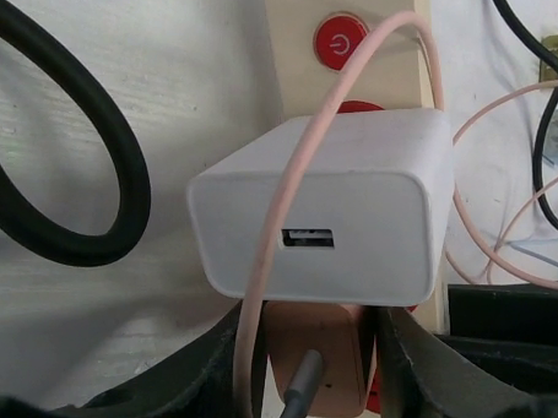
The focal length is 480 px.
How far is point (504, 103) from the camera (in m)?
0.34
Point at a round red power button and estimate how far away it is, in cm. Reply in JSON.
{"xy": [341, 33], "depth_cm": 13.5}
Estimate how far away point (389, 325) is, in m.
0.11
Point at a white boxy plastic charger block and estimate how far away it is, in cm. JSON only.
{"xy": [361, 239], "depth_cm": 9.6}
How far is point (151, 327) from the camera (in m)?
0.15
